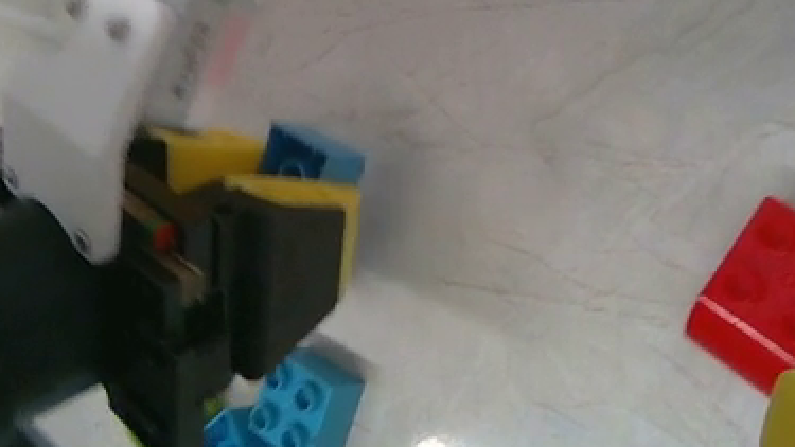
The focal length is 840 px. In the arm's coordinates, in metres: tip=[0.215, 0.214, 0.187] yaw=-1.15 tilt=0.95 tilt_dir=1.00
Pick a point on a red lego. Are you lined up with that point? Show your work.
Red lego: at (789, 282)
Spot straight below the gripper: (735, 373)
Error right in the picture ~ 0.018 m
Error up in the picture ~ 0.021 m
Picture right, in the arm's axes = (cos(yaw), sin(yaw)) = (cos(-1.15), sin(-1.15)) = (0.408, -0.913)
Picture up, in the arm's axes = (-sin(yaw), cos(yaw)) = (0.913, 0.408)
Move = error right * picture right + error up * picture up = 0.018 * (0.408, -0.913) + 0.021 * (0.913, 0.408) = (0.027, -0.008) m
Goal = tip + move = (0.215, 0.214) + (0.027, -0.008) = (0.242, 0.206) m
Length of the move = sqrt(0.027**2 + (-0.008)**2) = 0.028 m
Lined up (within 0.02 m)? 0.028 >= 0.02, so no
